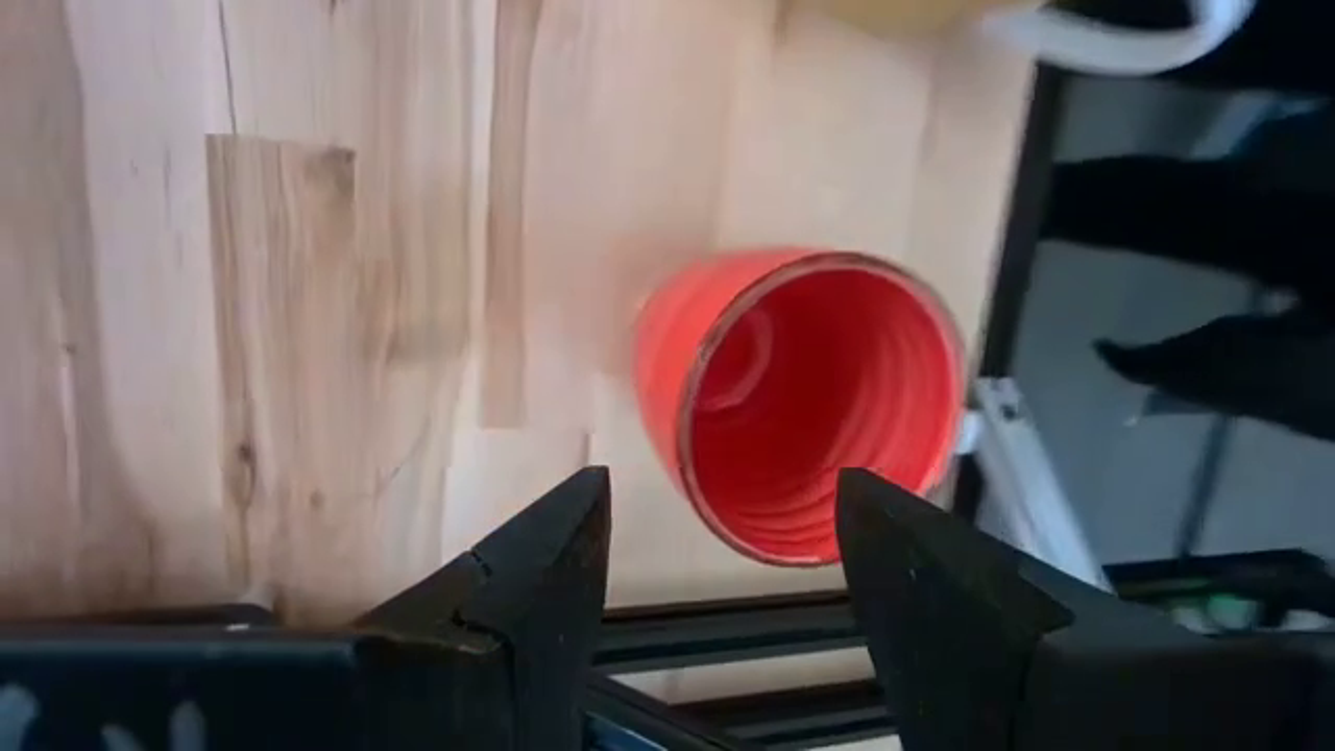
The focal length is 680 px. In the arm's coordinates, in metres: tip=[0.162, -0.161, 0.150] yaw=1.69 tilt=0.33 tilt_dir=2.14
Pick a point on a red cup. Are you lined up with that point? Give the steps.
Red cup: pixel (781, 343)
Going straight down, the gripper lands at: (575, 349)
Gap right in the picture ≈ 0.080 m
Gap up in the picture ≈ 0.001 m
Picture right, in the arm's axes = (cos(yaw), sin(yaw)) = (cos(1.69), sin(1.69)) = (-0.119, 0.993)
Picture up, in the arm's axes = (-sin(yaw), cos(yaw)) = (-0.993, -0.119)
Move = gap right × picture right + gap up × picture up = 0.080 × (-0.119, 0.993) + 0.001 × (-0.993, -0.119) = (-0.011, 0.079) m
New position = tip + move = (0.162, -0.161) + (-0.011, 0.079) = (0.151, -0.082) m
Length of the move = √((-0.011)² + 0.079²) = 0.080 m
Lined up (within 0.02 m)? 0.080 ≥ 0.02, so no
